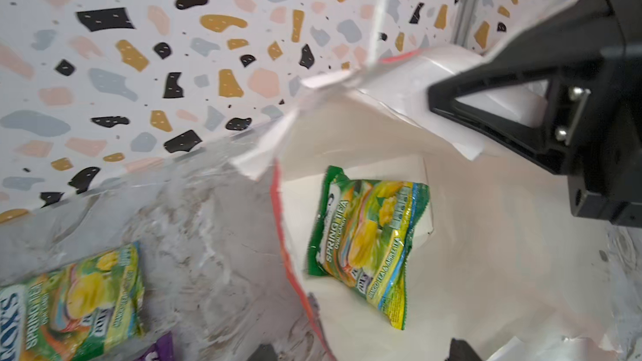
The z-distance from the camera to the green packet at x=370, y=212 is thirty centimetres.
